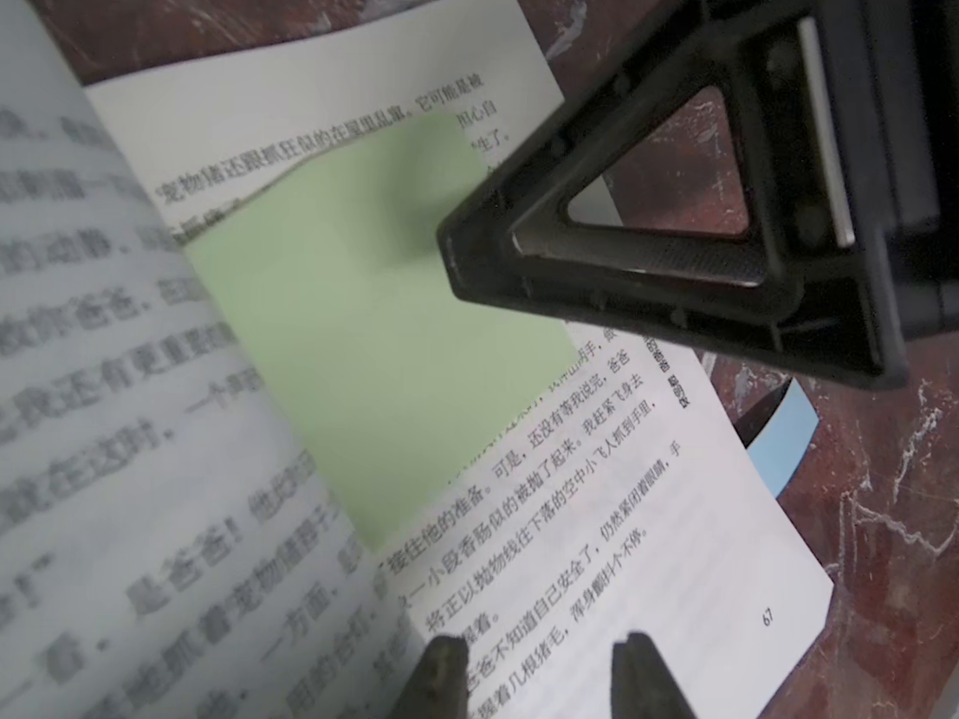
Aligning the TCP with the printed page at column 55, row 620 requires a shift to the left.
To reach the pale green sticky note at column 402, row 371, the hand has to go left.
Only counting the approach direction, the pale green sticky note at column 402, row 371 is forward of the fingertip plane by 55 mm.
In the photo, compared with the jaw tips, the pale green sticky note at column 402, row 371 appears higher.
